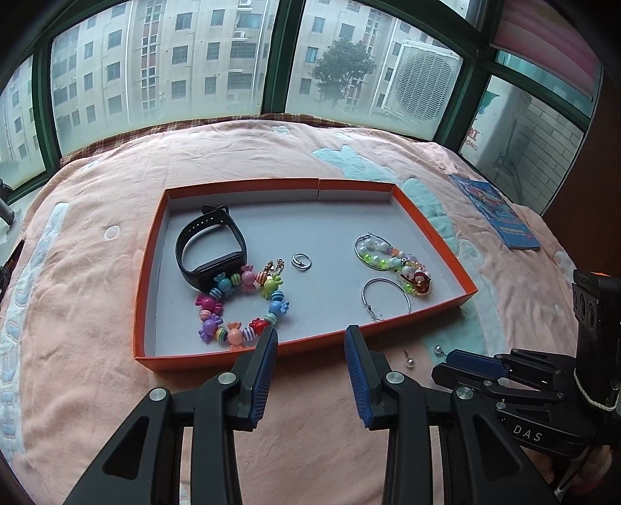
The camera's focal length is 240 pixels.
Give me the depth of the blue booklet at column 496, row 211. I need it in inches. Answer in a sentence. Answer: Seen from the camera, the blue booklet at column 496, row 211 lies at a depth of 15.9 inches.
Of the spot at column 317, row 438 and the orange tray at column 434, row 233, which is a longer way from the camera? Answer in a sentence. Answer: Between the spot at column 317, row 438 and the orange tray at column 434, row 233, the greater distance from the camera belongs to the orange tray at column 434, row 233.
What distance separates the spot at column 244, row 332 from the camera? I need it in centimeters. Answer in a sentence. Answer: Looking through the camera, the spot at column 244, row 332 is about 15.8 centimeters away.
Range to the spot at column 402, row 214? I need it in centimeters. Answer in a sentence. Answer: Relative to the camera, the spot at column 402, row 214 sits at a depth of 30.2 centimeters.
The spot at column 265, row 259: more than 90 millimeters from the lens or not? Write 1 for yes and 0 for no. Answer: 1
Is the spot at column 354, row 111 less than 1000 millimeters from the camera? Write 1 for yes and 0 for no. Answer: 1
